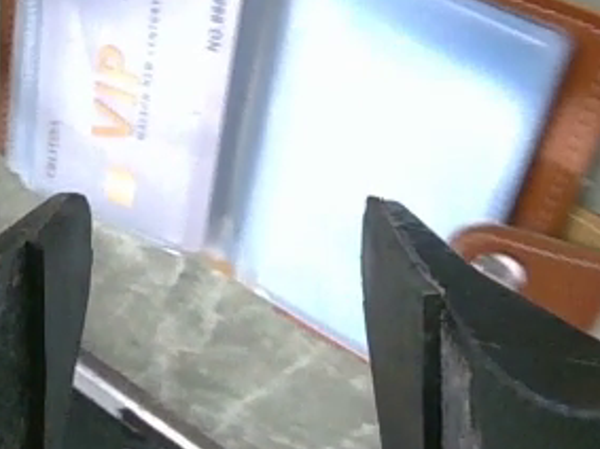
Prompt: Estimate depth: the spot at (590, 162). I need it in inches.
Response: 7.7

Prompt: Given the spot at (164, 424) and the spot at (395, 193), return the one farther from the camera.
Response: spot at (164, 424)

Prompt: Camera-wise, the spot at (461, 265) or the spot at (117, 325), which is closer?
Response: spot at (461, 265)

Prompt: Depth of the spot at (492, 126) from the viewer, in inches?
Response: 7.6

